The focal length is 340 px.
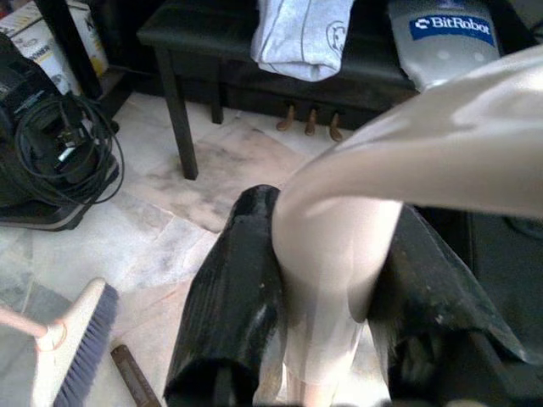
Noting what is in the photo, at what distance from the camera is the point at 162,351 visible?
707 millimetres

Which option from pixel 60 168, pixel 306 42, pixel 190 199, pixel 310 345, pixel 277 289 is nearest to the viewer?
pixel 277 289

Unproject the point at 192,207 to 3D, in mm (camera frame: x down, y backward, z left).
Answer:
(21, -904, 215)

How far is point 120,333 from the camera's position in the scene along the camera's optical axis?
720mm

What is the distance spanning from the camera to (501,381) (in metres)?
0.056

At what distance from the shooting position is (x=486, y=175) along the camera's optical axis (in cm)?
5.3

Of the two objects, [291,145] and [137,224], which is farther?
[291,145]

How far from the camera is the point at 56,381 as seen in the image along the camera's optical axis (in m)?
0.512

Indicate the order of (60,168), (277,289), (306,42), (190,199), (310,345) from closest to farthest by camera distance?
(277,289) < (310,345) < (306,42) < (60,168) < (190,199)

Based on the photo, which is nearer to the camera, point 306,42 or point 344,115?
point 306,42

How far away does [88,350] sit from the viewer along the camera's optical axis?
60.8 centimetres

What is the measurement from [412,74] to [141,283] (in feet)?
2.296

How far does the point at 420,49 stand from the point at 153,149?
751 millimetres

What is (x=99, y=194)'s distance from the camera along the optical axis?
2.820 ft

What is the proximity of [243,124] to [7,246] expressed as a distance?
70.4cm

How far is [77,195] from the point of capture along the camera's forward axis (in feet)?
2.617

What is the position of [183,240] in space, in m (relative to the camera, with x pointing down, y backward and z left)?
(0.102, -0.849, 0.223)

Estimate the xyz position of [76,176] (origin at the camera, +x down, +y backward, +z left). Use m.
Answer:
(-0.051, -0.782, 0.453)

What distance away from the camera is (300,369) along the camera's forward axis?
9.4 cm

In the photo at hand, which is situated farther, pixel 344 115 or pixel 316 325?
pixel 344 115

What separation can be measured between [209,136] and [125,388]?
0.689 m

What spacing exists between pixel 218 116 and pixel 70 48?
419 millimetres

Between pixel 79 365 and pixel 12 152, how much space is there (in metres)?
0.423
